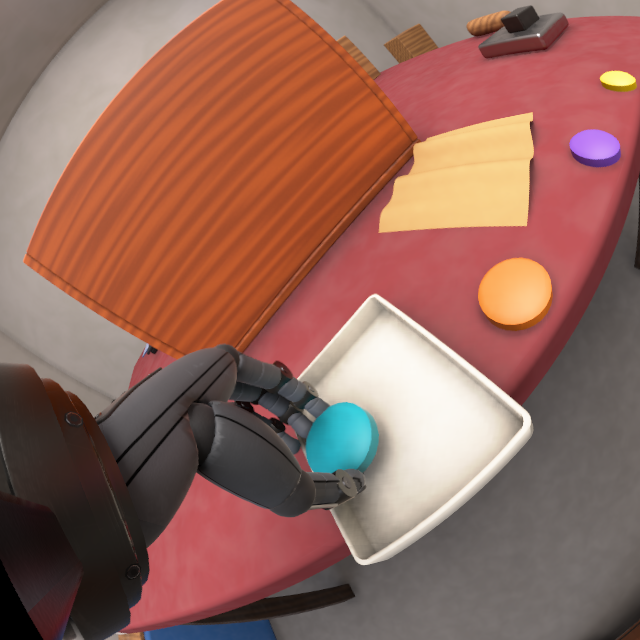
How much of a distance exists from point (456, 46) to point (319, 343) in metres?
0.865

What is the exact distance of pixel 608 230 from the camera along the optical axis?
106 millimetres

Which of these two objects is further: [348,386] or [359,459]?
[348,386]

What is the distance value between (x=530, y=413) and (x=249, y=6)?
1008 millimetres

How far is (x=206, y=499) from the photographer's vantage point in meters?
0.235

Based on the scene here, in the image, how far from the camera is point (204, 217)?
247 mm

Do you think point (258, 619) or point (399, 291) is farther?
point (258, 619)

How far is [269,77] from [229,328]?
0.876 ft

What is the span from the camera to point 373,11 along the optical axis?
4.389 ft

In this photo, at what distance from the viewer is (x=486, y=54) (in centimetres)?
29.4

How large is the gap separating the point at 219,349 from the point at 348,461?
8.0 centimetres

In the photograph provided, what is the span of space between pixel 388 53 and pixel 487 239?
2569 mm

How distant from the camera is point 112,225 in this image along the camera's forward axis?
213 mm

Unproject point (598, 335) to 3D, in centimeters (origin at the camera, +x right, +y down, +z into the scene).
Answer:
(82.4, 4.6, 56.8)

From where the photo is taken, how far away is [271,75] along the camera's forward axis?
0.202 meters

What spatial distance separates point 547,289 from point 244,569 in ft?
0.897

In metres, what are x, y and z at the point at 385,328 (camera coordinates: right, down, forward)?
(0.044, 0.006, 0.190)

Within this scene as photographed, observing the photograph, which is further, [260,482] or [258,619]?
[258,619]

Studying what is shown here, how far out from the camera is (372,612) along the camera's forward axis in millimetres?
573

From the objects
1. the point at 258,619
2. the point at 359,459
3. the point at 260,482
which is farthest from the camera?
the point at 258,619

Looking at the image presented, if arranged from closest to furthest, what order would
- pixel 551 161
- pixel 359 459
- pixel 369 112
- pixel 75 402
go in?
pixel 75 402, pixel 359 459, pixel 551 161, pixel 369 112

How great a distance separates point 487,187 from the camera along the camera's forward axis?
0.178m

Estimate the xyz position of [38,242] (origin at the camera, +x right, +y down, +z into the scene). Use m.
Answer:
(-0.282, -0.078, 0.182)
